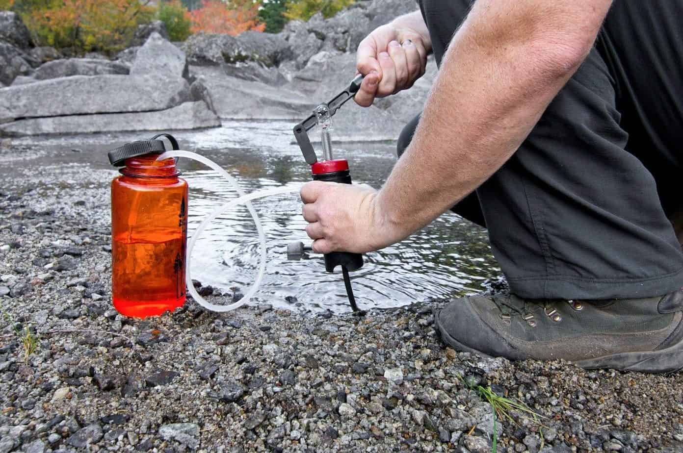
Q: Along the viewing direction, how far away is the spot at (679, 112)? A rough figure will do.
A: 77 centimeters
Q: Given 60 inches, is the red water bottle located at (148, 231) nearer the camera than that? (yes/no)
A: yes
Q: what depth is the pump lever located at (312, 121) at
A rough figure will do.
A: 88 centimeters
